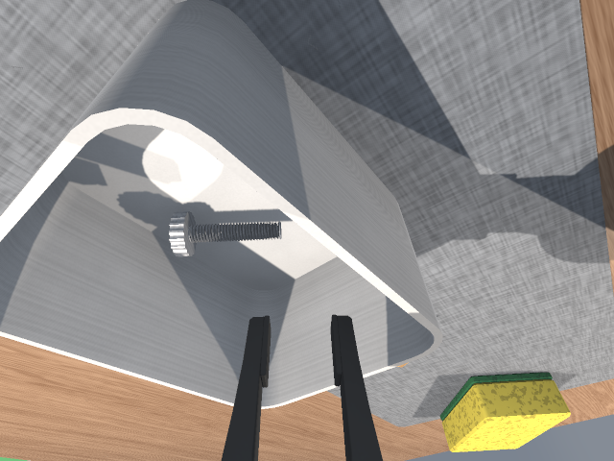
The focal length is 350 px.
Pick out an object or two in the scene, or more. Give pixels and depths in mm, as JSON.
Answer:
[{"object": "bin", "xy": [200, 307], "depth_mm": 164}, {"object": "sponge", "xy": [502, 411], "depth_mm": 294}, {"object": "bolt", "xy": [192, 233], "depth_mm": 148}]

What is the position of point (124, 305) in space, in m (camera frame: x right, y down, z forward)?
(-0.070, 0.029, 0.135)

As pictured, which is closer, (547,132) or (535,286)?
(547,132)

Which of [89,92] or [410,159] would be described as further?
[410,159]

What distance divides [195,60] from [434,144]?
9.9 centimetres

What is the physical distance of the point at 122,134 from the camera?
12.7 centimetres

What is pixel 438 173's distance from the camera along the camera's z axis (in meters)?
0.150

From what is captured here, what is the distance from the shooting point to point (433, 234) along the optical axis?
0.178 metres

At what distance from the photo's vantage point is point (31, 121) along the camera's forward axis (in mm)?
125

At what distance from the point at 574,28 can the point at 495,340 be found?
221 mm

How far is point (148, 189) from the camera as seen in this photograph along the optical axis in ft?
0.476

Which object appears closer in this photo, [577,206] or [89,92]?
[89,92]

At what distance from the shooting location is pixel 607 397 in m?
0.384

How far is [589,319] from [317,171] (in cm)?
26.3

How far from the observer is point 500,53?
116 millimetres

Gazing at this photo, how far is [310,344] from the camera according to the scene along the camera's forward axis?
0.533ft

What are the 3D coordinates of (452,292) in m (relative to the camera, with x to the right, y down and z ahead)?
(0.089, 0.038, 0.216)

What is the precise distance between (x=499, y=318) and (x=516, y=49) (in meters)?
0.186
